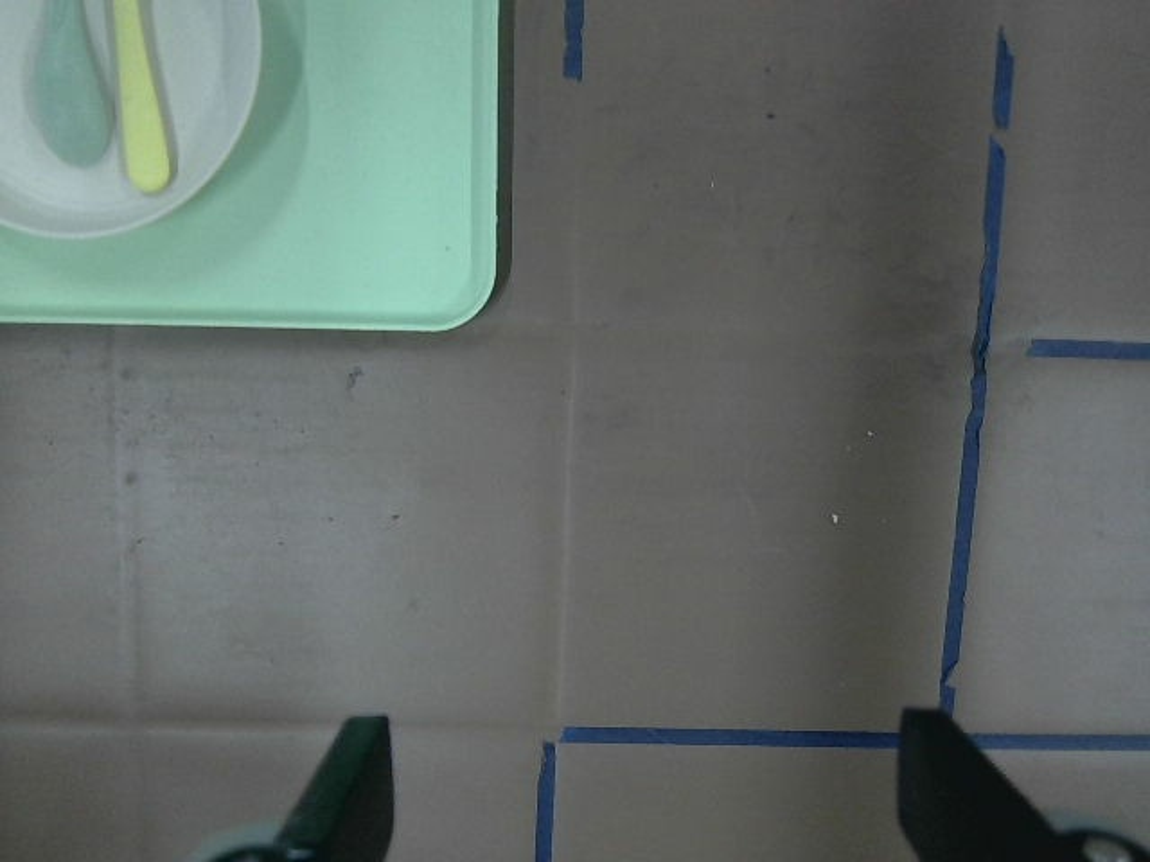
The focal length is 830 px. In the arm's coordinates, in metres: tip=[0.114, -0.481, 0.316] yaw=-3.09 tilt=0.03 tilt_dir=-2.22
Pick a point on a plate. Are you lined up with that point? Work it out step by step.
Plate: pixel (205, 40)
Spot straight below the gripper: (590, 494)
Gap right in the picture ≈ -0.200 m
Gap up in the picture ≈ 0.250 m
Picture right, in the arm's axes = (cos(yaw), sin(yaw)) = (cos(-3.09), sin(-3.09)) = (-0.999, -0.052)
Picture up, in the arm's axes = (-sin(yaw), cos(yaw)) = (0.052, -0.999)
Move = gap right · picture right + gap up · picture up = -0.200 · (-0.999, -0.052) + 0.250 · (0.052, -0.999) = (0.213, -0.239) m
Target = tip + move = (0.114, -0.481) + (0.213, -0.239) = (0.327, -0.720) m
Distance to move = √(0.213² + (-0.239)²) = 0.320 m
Lined up (within 0.02 m)? 0.320 ≥ 0.02, so no
